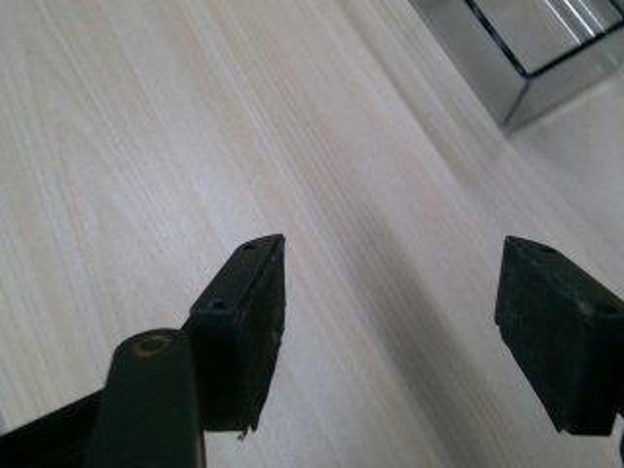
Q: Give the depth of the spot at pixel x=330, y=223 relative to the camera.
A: ~159 mm.
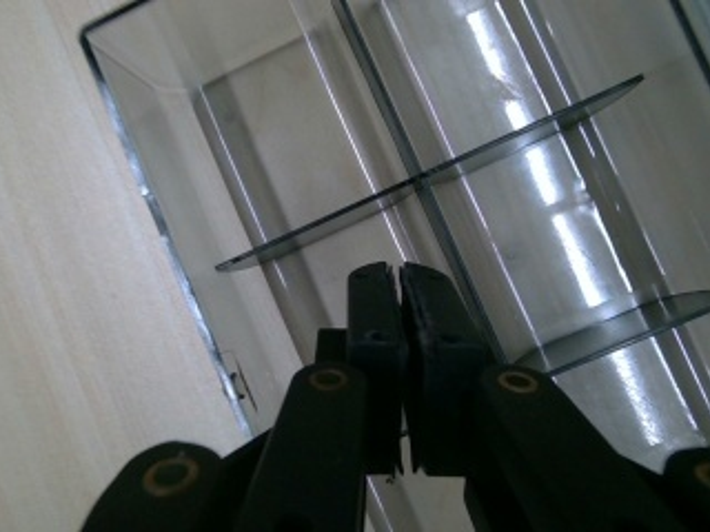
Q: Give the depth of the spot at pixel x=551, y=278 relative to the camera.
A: ~146 mm.
